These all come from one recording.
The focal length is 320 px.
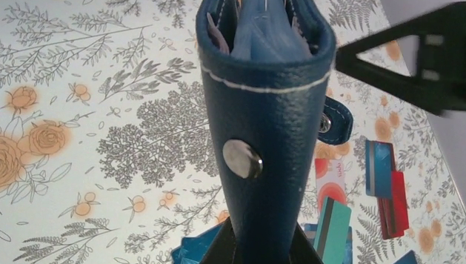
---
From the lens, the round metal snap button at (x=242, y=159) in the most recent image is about 4.8 cm away.
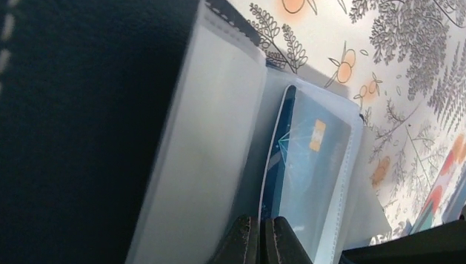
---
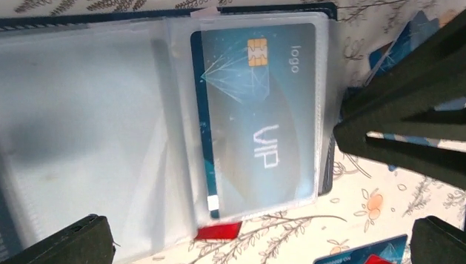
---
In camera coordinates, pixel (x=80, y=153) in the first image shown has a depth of 29.6 cm.
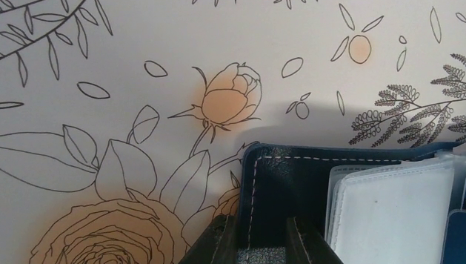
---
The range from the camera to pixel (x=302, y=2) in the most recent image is 9.1 cm.
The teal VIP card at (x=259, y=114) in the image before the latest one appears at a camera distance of 14.0 cm.
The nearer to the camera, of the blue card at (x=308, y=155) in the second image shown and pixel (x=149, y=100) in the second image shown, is pixel (x=149, y=100) in the second image shown.
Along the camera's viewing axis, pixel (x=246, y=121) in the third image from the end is 10.4 cm out.
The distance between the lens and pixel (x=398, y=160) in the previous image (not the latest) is 14.2 cm.
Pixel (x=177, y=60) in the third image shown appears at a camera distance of 12.4 cm.
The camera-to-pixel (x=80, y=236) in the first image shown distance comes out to 28.5 cm.
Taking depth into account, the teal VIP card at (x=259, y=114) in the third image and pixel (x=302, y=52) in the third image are 3.3 cm apart.
